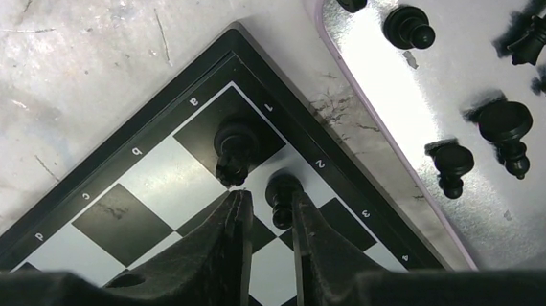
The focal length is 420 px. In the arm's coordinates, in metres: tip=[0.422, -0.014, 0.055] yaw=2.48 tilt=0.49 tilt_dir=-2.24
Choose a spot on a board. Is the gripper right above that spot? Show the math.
Board: pixel (144, 191)
Where the gripper would land: (272, 173)
Offset right in the image: about -0.054 m
Offset up in the image: about -0.008 m
Image right, in the arm's axes = (cos(yaw), sin(yaw)) = (cos(2.48), sin(2.48)) = (-0.789, 0.614)
Image up, in the arm's axes = (-sin(yaw), cos(yaw)) = (-0.614, -0.789)
Move = offset right * image right + offset up * image up = -0.054 * (-0.789, 0.614) + (-0.008) * (-0.614, -0.789) = (0.048, -0.027) m
Target = tip + move = (0.422, -0.014) + (0.048, -0.027) = (0.470, -0.041) m
Distance to move = sqrt(0.048^2 + (-0.027)^2) = 0.055 m
Lined up (within 0.02 m)? 0.055 >= 0.02, so no
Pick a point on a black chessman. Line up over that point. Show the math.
Black chessman: pixel (505, 116)
Where the gripper would land: (272, 173)
Offset right in the image: about 0.092 m
Offset up in the image: about 0.022 m
Image right, in the arm's axes = (cos(yaw), sin(yaw)) = (cos(2.48), sin(2.48)) = (-0.789, 0.614)
Image up, in the arm's axes = (-sin(yaw), cos(yaw)) = (-0.614, -0.789)
Move = offset right * image right + offset up * image up = 0.092 * (-0.789, 0.614) + 0.022 * (-0.614, -0.789) = (-0.086, 0.039) m
Target = tip + move = (0.422, -0.014) + (-0.086, 0.039) = (0.336, 0.025) m
Distance to move = sqrt((-0.086)^2 + 0.039^2) = 0.094 m
Lined up to begin with (within 0.02 m)? 0.094 >= 0.02, so no
